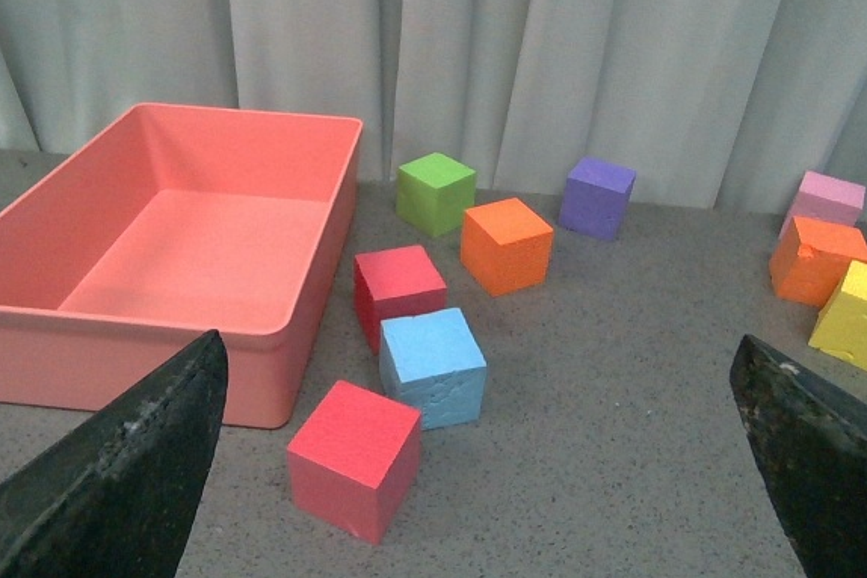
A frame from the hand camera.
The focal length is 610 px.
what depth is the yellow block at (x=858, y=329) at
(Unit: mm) 491 millimetres.
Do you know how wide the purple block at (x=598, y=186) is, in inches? 2.5 inches.
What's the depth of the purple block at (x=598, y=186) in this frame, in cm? 62.0 centimetres.
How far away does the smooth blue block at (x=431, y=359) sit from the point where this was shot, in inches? 16.0 inches.
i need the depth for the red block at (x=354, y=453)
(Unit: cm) 33.8 centimetres.
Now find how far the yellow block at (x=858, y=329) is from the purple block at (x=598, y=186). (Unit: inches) 10.0 inches.
